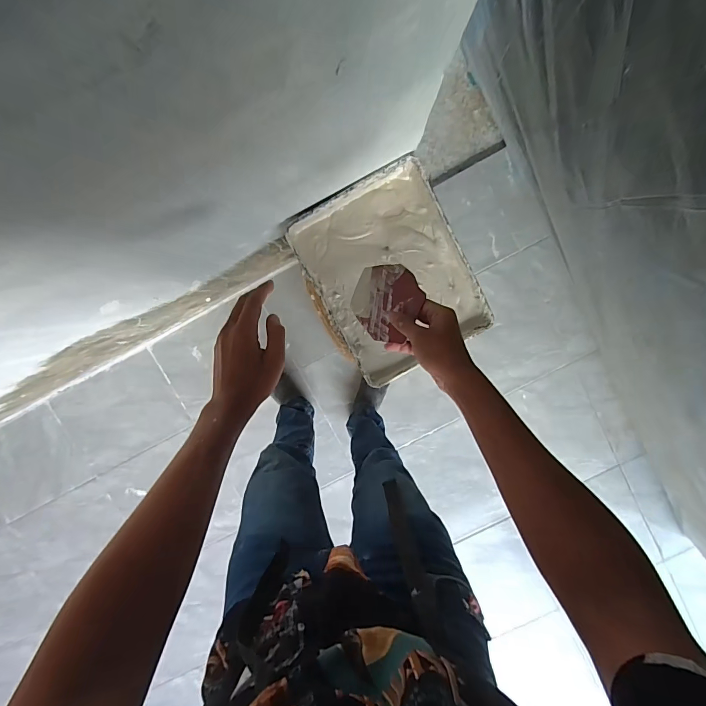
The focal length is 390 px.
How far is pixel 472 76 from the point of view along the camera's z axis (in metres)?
1.131

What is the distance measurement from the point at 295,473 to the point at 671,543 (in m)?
1.325

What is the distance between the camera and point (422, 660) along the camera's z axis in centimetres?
29.9

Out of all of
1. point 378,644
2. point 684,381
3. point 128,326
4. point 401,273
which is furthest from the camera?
point 128,326

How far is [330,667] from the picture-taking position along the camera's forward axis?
32.7 centimetres

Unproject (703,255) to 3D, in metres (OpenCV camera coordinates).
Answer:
(0.399, -0.111, 0.442)

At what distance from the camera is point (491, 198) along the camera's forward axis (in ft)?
3.878

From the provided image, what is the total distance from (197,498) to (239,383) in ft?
0.375

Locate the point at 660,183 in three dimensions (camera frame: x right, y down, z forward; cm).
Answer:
(37.3, -20.5, 47.2)

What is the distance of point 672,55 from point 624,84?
0.075 m

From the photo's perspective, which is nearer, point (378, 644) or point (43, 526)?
point (378, 644)

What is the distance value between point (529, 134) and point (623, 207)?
400 millimetres

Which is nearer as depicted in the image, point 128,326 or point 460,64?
point 128,326

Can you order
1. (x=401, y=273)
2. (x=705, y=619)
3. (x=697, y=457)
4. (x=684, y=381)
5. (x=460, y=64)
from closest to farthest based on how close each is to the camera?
(x=401, y=273) → (x=684, y=381) → (x=697, y=457) → (x=460, y=64) → (x=705, y=619)

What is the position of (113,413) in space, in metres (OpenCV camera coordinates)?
(-0.793, 0.200, 1.286)

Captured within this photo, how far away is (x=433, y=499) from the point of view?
1.286 metres

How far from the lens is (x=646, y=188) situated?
1.655 feet

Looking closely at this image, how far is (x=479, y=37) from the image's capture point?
36.37 inches

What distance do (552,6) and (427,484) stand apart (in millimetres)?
1185

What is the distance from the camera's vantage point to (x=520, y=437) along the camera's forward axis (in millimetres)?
393

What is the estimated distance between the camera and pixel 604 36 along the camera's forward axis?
45.6 cm

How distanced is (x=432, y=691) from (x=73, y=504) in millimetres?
1498

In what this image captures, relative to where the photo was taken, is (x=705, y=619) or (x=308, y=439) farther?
(x=705, y=619)
